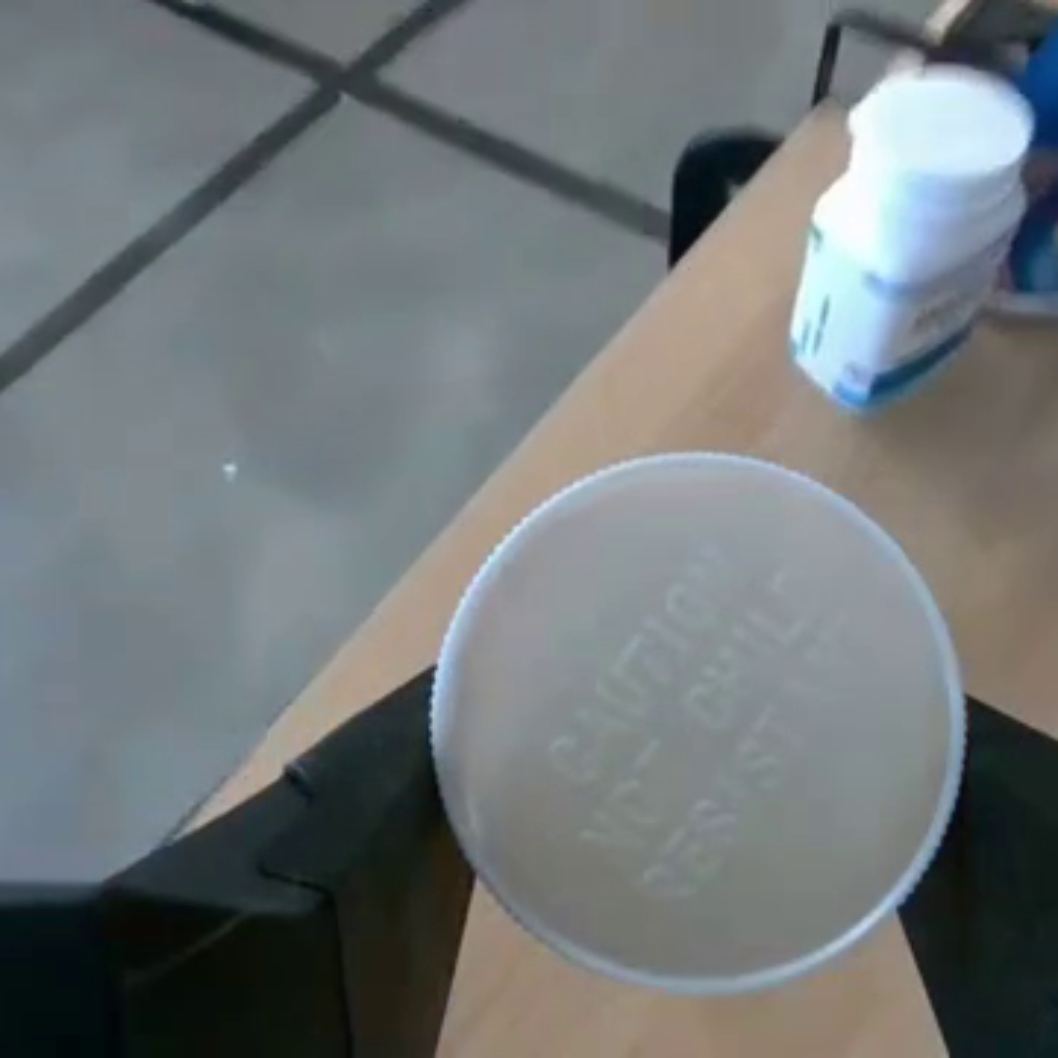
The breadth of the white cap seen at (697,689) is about 0.044 m.
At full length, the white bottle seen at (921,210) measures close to 0.090 m.
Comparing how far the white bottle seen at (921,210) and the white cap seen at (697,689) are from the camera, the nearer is the white cap.
